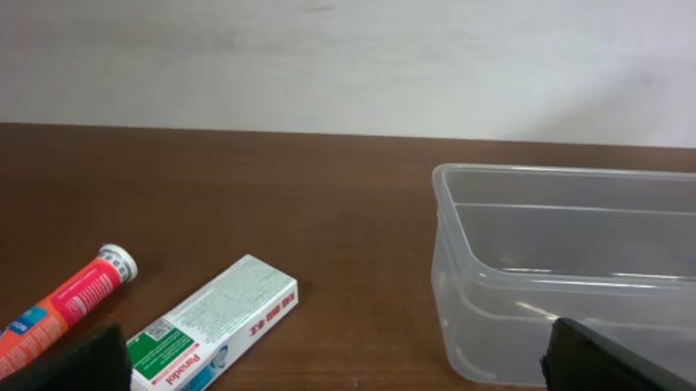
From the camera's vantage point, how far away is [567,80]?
594 mm

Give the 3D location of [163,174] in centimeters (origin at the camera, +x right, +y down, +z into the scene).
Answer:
(-22.1, -2.5, 51.2)

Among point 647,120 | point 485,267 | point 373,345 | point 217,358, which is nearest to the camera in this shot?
point 485,267

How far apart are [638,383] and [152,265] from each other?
375mm

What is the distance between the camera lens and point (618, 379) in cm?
7.2

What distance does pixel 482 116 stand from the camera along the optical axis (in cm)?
62.2

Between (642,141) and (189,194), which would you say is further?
(642,141)

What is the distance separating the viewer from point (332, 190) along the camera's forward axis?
0.495m

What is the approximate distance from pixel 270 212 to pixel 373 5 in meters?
0.299

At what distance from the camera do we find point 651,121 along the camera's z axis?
2.043 ft

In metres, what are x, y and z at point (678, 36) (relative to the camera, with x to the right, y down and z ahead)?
(0.432, -0.208, 0.563)

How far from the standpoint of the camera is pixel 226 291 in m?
0.310

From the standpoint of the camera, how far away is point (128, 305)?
1.090 feet

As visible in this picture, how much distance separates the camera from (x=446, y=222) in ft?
0.905

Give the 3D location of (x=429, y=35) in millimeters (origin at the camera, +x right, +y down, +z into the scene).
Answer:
(107, -211, 566)

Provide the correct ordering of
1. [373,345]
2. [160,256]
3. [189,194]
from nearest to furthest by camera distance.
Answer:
[373,345] → [160,256] → [189,194]

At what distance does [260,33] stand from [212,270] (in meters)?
0.340

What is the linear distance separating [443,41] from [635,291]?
427mm

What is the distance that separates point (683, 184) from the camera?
0.334 m

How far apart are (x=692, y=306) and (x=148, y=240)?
41.1 centimetres

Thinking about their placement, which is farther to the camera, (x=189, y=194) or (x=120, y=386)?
(x=189, y=194)

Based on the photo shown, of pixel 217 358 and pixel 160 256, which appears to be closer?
pixel 217 358

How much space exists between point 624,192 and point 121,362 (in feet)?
1.201
